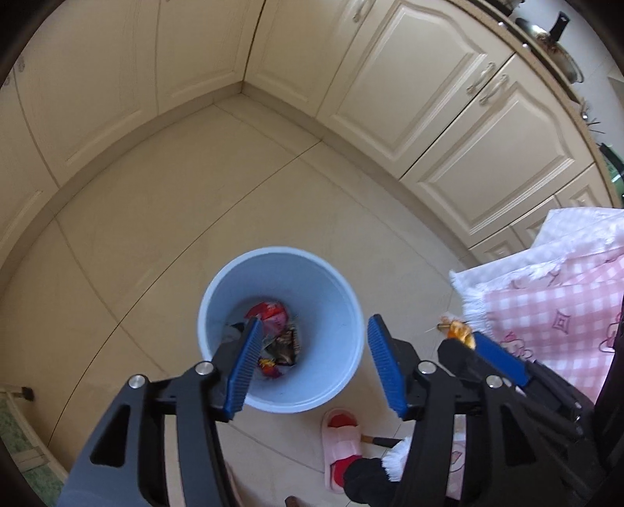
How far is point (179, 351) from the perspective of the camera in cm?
46.7

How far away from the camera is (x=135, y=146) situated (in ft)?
2.019

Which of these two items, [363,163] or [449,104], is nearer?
[449,104]

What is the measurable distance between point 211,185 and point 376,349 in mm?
711

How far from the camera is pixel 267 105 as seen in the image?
90.2cm

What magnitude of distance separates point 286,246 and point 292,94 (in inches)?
24.72

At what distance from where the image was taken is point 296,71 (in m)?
0.692

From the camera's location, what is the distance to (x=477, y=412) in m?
0.056

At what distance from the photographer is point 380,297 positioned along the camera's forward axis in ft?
2.316

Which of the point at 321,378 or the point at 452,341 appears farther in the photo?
the point at 321,378

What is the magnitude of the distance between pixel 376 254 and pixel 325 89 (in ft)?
2.039

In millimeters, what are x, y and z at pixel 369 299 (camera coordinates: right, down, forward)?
(162, 115, 689)

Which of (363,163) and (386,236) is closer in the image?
(386,236)

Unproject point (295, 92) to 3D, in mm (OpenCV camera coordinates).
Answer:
(-71, -657, 768)

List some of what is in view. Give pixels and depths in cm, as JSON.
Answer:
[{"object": "pink slipper", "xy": [343, 440], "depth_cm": 44.8}, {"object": "round pale-blue plastic bin", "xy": [335, 312], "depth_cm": 41.4}]

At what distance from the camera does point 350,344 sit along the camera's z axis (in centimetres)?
36.2

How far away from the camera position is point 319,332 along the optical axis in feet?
1.556

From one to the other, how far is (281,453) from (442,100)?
3.473 feet
